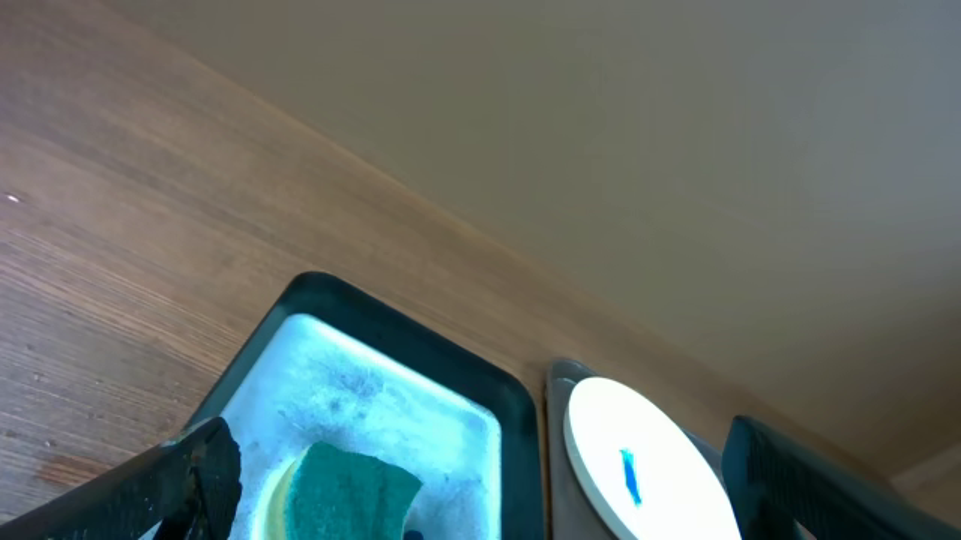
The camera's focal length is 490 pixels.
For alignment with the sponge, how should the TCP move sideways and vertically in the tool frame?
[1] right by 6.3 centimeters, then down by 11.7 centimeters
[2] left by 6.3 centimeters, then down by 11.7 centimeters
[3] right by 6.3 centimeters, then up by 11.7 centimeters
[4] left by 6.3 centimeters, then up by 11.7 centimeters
[2]

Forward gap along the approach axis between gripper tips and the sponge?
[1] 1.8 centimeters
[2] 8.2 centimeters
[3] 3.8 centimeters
[2]

